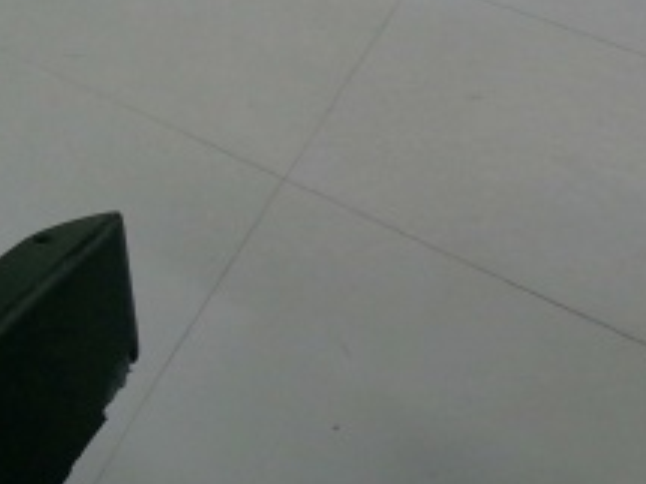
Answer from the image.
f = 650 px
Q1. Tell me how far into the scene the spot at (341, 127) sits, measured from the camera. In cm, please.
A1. 21 cm

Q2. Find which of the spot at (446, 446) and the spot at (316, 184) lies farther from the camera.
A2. the spot at (316, 184)

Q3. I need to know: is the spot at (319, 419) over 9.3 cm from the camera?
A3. yes

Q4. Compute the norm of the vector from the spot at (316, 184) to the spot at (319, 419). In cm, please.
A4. 7 cm

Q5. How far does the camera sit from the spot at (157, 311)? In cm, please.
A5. 20 cm

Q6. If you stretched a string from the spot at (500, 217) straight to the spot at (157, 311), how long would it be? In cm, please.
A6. 11 cm

